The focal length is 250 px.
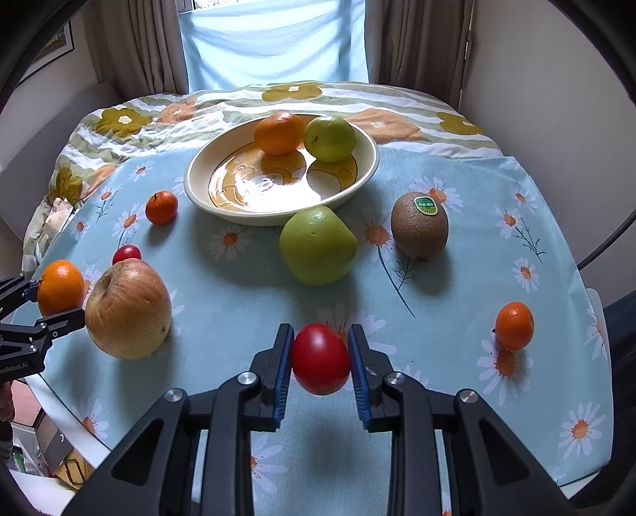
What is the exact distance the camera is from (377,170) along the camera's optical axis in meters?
0.26

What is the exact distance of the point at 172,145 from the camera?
69.6 centimetres

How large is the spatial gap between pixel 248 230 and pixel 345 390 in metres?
0.15

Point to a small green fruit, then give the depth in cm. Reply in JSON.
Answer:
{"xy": [330, 138], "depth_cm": 21.6}

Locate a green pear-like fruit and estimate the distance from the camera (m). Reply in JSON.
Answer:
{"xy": [318, 246], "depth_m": 0.144}

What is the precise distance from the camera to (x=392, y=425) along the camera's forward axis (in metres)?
0.06

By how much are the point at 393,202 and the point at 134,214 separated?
1.004 ft

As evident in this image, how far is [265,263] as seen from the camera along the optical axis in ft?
0.64

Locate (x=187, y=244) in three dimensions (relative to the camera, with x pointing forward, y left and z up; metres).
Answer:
(0.207, 0.124, 0.025)

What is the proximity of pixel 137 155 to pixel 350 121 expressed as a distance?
32.98 inches

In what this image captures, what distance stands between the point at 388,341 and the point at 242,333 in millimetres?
102

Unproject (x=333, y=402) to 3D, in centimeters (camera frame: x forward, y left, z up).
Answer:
(13.8, -0.9, -8.2)

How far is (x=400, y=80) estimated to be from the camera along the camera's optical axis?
3.286 feet

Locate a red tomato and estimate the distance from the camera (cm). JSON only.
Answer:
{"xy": [320, 358], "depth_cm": 9.6}

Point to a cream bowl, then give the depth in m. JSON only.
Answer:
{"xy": [207, 191], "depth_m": 0.229}

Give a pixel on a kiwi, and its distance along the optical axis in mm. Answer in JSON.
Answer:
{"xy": [419, 227], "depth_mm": 169}

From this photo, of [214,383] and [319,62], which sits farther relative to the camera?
[319,62]

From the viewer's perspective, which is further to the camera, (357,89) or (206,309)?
(357,89)

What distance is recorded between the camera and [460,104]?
964 mm

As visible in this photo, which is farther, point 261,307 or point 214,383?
point 261,307

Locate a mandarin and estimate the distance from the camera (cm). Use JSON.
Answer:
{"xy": [279, 133], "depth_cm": 23.1}

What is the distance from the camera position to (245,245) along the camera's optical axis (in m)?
0.20

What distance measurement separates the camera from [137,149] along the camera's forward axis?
71.7 centimetres
